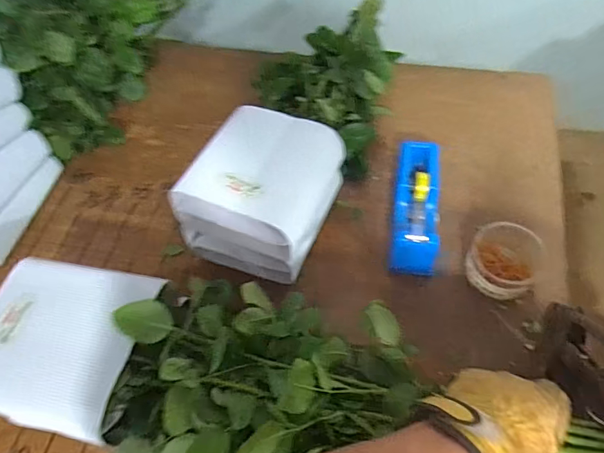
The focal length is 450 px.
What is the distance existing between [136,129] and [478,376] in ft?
2.464

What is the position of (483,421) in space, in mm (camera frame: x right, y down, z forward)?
(146, 157, 362)

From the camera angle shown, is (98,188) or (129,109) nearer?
(98,188)

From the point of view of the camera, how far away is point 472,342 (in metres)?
0.667

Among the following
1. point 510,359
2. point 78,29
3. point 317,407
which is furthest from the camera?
point 78,29

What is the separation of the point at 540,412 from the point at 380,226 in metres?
0.405

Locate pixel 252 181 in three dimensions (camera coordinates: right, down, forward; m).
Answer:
(-0.069, -0.062, 0.624)

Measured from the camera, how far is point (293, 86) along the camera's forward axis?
74.9 cm

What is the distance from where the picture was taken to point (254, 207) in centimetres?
60.6

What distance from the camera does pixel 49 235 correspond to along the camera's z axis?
774 mm

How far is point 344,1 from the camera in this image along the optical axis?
134.7cm

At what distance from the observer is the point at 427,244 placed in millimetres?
639

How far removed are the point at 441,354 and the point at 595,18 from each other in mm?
1276

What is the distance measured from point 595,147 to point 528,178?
0.939 meters

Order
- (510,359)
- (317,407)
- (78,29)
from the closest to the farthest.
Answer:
(317,407) → (510,359) → (78,29)

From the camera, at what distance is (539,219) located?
72.9 centimetres

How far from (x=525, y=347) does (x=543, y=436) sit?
0.900 feet

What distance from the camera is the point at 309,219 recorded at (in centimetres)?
65.3

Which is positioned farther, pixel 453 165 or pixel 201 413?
pixel 453 165

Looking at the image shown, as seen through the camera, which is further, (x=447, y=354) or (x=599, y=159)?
(x=599, y=159)

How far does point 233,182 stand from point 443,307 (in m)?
0.374

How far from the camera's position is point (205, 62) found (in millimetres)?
935

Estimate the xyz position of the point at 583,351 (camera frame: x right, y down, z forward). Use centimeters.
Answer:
(29.9, 13.2, 47.7)
